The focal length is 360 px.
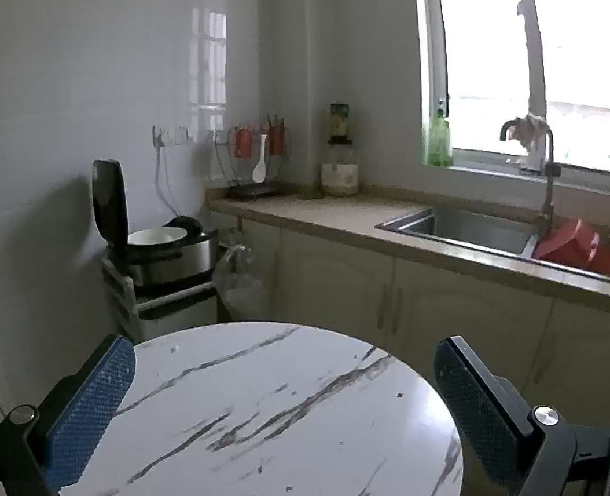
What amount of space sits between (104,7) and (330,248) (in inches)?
46.22

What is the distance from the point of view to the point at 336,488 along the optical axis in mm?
332

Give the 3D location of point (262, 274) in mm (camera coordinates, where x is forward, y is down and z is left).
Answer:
(1272, 96, 152)

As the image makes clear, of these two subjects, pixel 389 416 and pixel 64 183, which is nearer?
pixel 389 416

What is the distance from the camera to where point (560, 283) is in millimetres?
618

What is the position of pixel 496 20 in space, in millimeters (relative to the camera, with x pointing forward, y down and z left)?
(1043, -873, -770)

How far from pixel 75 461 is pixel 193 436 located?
38.7 centimetres

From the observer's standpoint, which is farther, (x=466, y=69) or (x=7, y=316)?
(x=466, y=69)

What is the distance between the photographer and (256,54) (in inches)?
57.46

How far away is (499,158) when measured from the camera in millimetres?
1211

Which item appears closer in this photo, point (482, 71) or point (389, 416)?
point (389, 416)

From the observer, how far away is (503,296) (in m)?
0.714

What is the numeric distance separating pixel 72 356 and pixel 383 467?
1244mm

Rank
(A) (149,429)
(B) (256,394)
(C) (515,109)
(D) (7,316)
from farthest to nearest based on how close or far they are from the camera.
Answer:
1. (C) (515,109)
2. (D) (7,316)
3. (B) (256,394)
4. (A) (149,429)

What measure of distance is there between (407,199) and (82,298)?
132.0cm

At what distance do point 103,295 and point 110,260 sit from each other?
213 mm

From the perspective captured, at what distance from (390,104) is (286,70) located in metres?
0.484

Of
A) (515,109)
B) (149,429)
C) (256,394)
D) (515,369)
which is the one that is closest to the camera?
(149,429)

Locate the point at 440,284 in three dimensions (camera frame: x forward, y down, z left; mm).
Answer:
(823, 88, -329)

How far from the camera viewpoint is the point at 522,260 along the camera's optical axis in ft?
2.445

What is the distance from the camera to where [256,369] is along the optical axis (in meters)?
0.538

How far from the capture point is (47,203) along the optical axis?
96.6cm

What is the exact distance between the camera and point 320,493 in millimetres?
324
